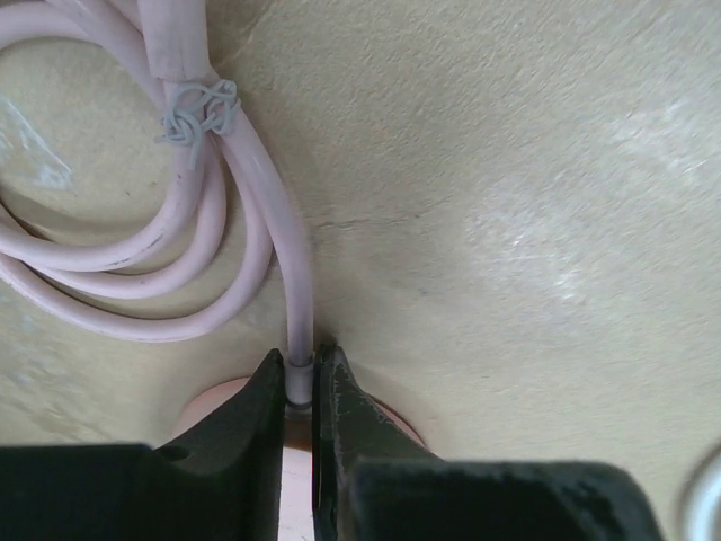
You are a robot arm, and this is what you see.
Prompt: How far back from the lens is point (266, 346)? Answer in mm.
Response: 148 mm

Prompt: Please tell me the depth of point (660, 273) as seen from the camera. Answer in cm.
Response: 12.4 cm

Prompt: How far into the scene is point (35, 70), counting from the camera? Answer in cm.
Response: 10.8 cm

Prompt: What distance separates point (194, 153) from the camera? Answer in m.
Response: 0.106 m

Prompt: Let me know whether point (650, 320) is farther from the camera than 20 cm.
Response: no

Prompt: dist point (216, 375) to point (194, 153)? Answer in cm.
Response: 8.0 cm

